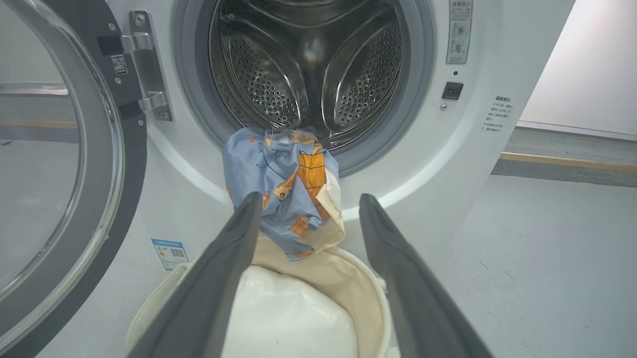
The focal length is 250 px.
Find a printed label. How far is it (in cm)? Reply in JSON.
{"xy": [494, 122], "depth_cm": 31.6}
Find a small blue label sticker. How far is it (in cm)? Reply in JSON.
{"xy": [169, 249], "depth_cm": 50.4}
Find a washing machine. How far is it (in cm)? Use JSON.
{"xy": [405, 75], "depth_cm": 31.4}
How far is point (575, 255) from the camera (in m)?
0.71
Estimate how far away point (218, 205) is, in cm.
42.0
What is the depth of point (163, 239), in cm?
48.9
